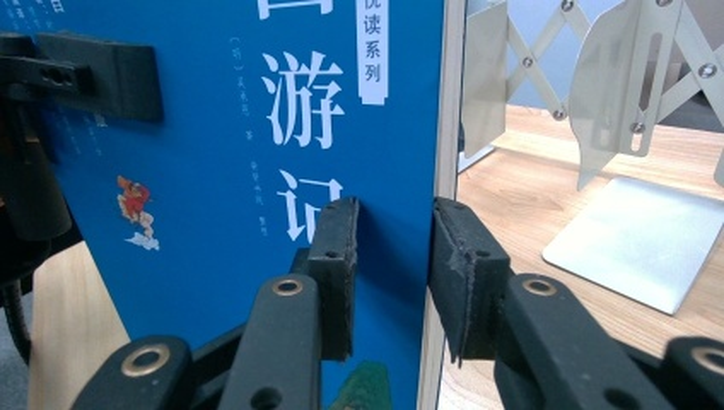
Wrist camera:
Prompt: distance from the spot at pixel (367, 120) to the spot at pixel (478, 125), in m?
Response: 0.321 m.

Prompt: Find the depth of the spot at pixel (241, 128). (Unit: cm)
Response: 11.5 cm.

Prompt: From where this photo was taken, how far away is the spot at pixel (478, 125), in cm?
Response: 38.3 cm.

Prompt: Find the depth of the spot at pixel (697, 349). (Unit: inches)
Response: 2.2 in.

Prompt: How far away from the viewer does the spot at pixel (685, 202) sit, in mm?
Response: 290 mm.

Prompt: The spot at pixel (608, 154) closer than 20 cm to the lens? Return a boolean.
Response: False

